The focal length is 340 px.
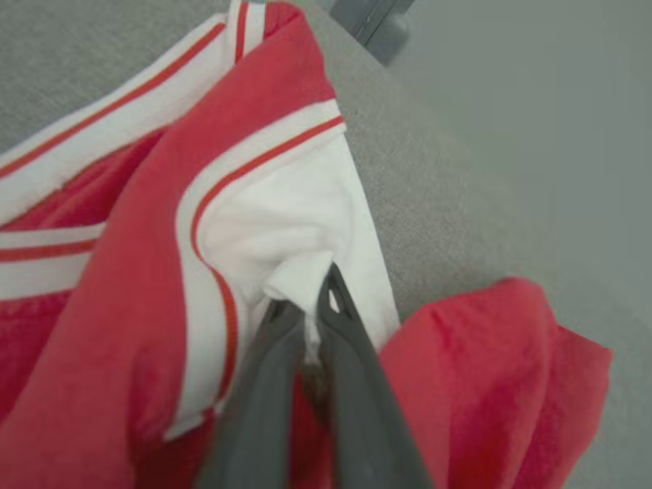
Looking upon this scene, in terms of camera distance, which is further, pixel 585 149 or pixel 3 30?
pixel 585 149

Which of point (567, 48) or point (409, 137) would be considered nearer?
point (409, 137)

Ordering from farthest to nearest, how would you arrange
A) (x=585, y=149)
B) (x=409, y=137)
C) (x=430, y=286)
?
(x=585, y=149) > (x=409, y=137) > (x=430, y=286)

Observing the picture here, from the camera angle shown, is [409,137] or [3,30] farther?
[409,137]

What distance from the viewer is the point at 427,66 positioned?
0.469 meters

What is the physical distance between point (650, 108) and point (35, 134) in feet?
1.790

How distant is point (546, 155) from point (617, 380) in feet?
1.116

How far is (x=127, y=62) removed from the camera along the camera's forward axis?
126 millimetres

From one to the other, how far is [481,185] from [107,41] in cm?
21.6

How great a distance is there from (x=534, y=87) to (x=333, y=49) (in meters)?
0.351

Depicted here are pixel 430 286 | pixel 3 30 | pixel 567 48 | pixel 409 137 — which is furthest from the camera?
pixel 567 48

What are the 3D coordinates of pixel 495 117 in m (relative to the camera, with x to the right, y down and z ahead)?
(0.231, -0.174, 0.476)

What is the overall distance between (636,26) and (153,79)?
0.453 m

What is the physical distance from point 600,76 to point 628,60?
0.027m

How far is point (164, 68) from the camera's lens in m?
0.132

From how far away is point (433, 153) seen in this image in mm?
208

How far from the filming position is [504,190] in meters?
0.235

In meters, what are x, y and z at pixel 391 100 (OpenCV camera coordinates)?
(0.039, -0.086, 0.203)

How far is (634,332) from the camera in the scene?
275 millimetres

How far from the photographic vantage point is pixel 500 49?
0.411 meters

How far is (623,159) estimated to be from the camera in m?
0.432

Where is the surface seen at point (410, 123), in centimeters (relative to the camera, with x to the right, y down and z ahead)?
(5.0, -7.2, 20.5)

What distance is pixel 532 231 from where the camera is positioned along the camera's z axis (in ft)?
0.777
